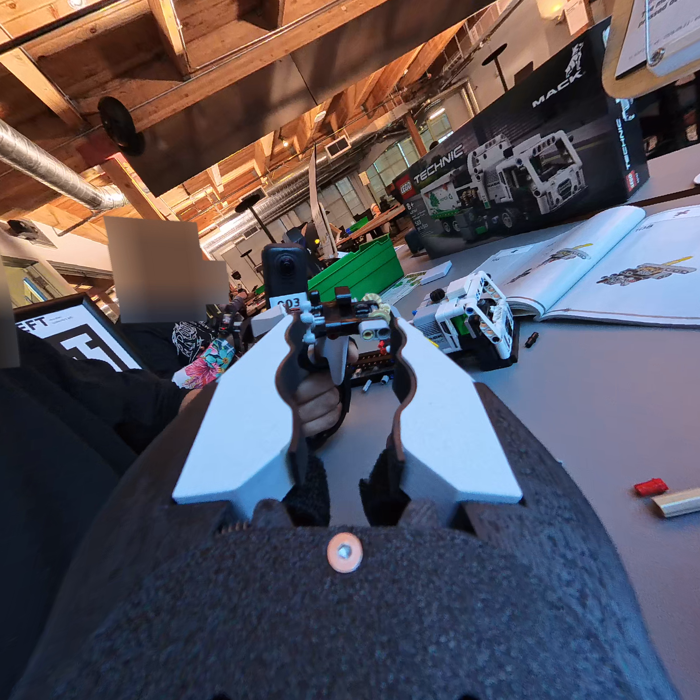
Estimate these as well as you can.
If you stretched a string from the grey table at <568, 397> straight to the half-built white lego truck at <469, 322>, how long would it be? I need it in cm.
8.0cm
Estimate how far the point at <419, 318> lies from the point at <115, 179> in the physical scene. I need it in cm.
456.2cm
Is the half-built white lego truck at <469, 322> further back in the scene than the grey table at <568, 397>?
yes
